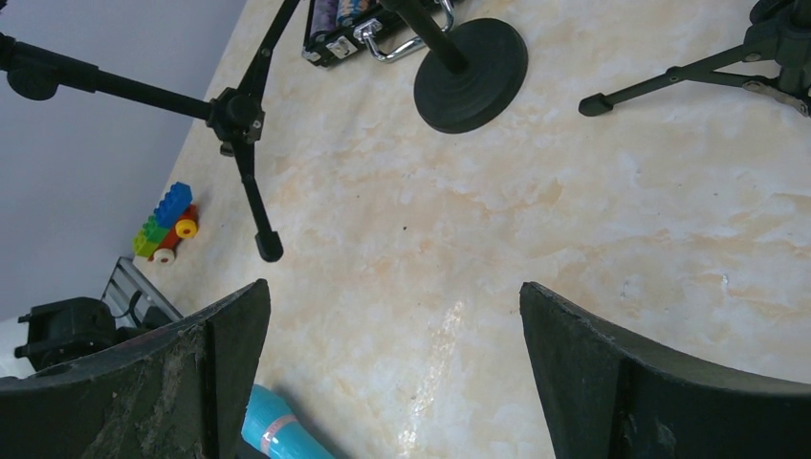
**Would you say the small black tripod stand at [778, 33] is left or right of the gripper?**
right

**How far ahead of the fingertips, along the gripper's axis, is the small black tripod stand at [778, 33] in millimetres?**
112 mm

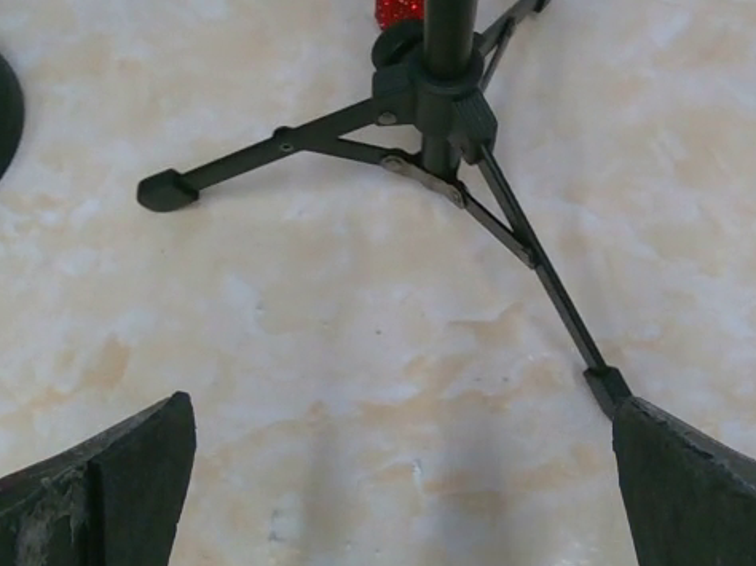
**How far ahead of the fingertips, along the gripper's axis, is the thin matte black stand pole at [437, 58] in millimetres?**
104 mm

